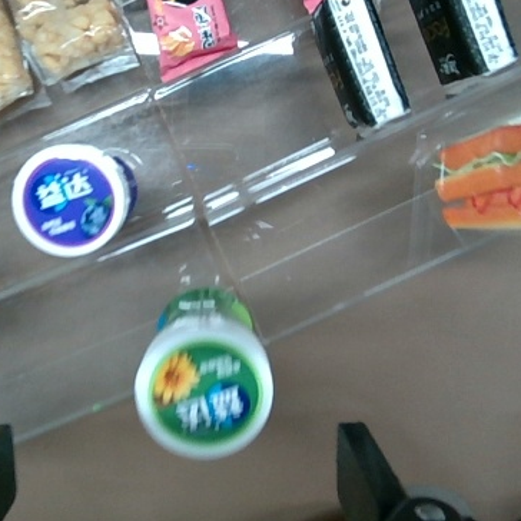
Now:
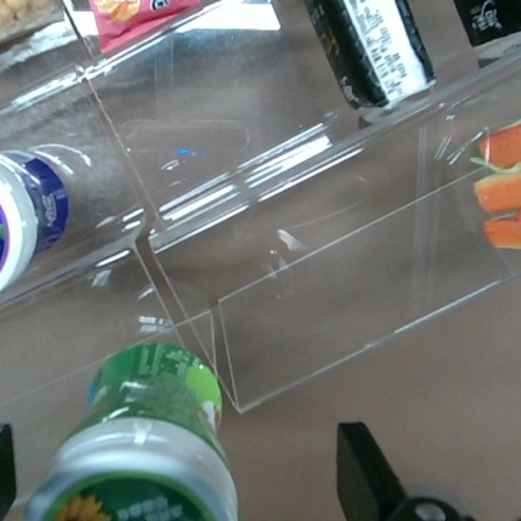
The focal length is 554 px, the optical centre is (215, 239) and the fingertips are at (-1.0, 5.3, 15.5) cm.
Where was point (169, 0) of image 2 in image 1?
[216, 42]
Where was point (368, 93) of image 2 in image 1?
[363, 117]
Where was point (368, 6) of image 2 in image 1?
[364, 56]
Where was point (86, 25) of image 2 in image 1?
[147, 55]
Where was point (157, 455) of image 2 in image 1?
[226, 331]
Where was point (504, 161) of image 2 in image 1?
[453, 165]
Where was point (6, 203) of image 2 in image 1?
[113, 182]
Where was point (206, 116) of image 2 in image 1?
[242, 129]
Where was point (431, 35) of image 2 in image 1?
[411, 73]
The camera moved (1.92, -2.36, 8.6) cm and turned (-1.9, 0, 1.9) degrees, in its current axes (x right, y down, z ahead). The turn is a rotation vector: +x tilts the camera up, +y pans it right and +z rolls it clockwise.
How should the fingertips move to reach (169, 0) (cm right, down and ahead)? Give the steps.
Match in image 1: (216, 42)
Lens distortion: small
Corrected for the turn = (216, 42) rotated by (1.9, 0, -1.9) degrees = (209, 21)
Disparity in x = 209 − 169 = 40 px
Pixels from centre = 209 − 215 = -6 px
Depth = (focal length × move right − pixels from centre × move ahead) ÷ disparity = (554 × 1.92 − (-6) × 8.6) ÷ 40 = (1063.68 − (-51.6)) ÷ 40 = 1115.28 ÷ 40 = 27.9 cm
Right of the camera = (x − centre x) × depth ÷ focal length = (169 − 215) × 27.9 ÷ 554 = -2.3 cm
Down from the camera = (y − centre y) × depth ÷ focal length = (0 − 239) × 27.9 ÷ 554 = -12.0 cm
From the fingertips = (right, down, depth) − fingertips = (-2.3, -12.0, 27.9) − (-1.0, 5.3, 15.5) = (-1.3, -17.3, 12.4) cm
Between the fingers? no
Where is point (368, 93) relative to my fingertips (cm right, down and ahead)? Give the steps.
Match in image 1: (363, 117)
Lens distortion: small
Corrected for the turn = (363, 117) rotated by (1.9, 0, -1.9) degrees = (360, 93)
Disparity in x = 360 − 368 = -8 px, too small to triangulate
Depth ≈ 21.5 cm
Right of the camera = (x − centre x) × depth ÷ focal length = (368 − 215) × 21.5 ÷ 554 = 5.9 cm
Down from the camera = (y − centre y) × depth ÷ focal length = (93 − 239) × 21.5 ÷ 554 = -5.7 cm
From the fingertips = (right, down, depth) − fingertips = (5.9, -5.7, 21.5) − (-1.0, 5.3, 15.5) = (6.9, -11.0, 6.0) cm
Between the fingers? no
